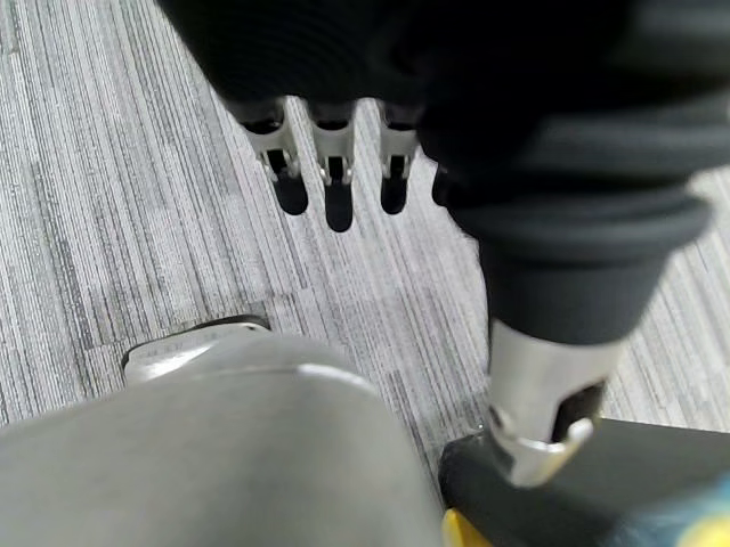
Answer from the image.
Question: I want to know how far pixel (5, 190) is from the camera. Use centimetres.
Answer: 45.7 cm

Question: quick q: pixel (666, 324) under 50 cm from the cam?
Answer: no

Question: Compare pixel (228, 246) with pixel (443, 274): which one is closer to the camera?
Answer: pixel (228, 246)

